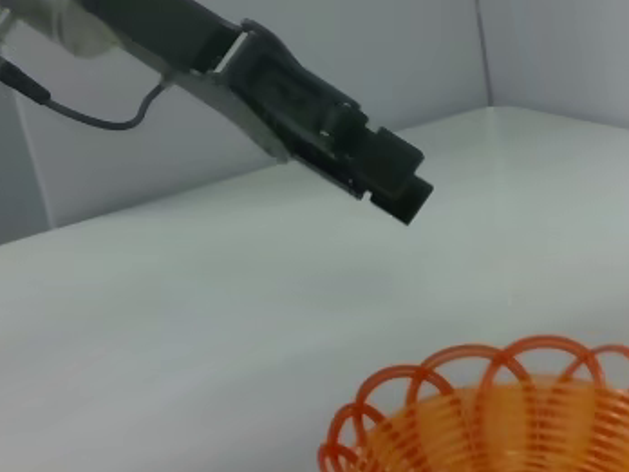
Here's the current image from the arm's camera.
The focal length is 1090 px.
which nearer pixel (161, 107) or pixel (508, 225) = pixel (508, 225)
